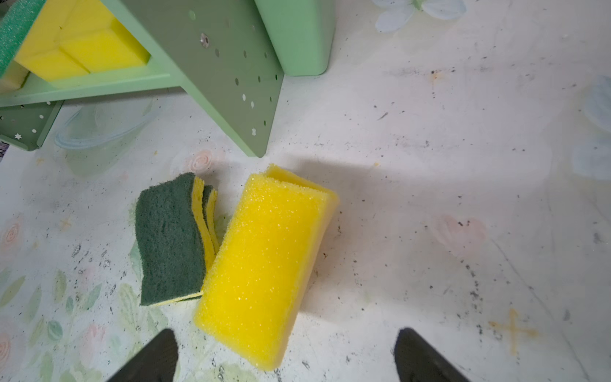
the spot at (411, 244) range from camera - 21.4 centimetres
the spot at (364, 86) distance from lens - 28.1 centimetres
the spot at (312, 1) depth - 21.9 centimetres
